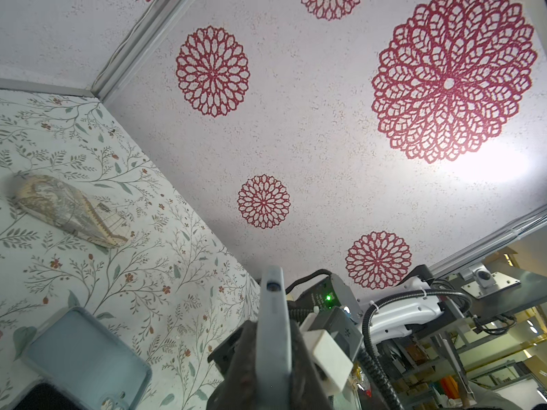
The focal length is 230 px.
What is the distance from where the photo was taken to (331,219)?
73.3 centimetres

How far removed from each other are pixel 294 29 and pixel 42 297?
683mm

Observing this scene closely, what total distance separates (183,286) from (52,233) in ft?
0.758

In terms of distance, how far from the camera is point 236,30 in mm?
581

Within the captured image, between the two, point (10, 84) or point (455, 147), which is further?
point (455, 147)

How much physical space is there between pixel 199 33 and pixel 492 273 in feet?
3.516

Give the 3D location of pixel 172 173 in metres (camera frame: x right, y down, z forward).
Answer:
(-0.317, -0.094, 0.724)

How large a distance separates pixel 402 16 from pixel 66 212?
2.551 feet

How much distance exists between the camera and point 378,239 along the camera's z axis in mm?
744

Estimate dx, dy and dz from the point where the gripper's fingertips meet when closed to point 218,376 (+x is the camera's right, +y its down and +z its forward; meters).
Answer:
(-0.104, 0.251, 0.340)

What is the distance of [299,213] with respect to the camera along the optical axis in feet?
2.410

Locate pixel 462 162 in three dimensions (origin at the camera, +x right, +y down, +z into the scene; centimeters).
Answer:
(53.1, -11.3, 64.4)

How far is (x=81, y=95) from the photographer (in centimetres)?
57.7

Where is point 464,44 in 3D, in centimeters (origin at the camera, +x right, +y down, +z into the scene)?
(46.2, -36.3, 55.0)

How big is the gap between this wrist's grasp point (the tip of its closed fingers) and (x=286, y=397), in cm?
3.3

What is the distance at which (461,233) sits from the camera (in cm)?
71.5

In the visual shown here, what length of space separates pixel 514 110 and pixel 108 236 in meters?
0.959

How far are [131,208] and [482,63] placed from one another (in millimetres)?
882

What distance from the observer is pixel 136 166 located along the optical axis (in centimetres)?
57.2

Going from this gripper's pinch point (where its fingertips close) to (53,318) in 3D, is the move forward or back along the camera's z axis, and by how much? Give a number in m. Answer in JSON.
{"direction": "forward", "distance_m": 0.195}

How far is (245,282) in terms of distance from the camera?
675 mm

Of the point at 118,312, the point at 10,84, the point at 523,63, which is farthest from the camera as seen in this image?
the point at 523,63

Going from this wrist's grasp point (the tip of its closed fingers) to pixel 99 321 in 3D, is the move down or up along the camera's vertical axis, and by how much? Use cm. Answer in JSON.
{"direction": "down", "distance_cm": 10.5}

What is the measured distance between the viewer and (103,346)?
316mm

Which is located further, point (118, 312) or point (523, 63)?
point (523, 63)

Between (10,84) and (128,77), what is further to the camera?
(128,77)

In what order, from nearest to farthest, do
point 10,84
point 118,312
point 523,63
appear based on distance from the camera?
1. point 118,312
2. point 10,84
3. point 523,63
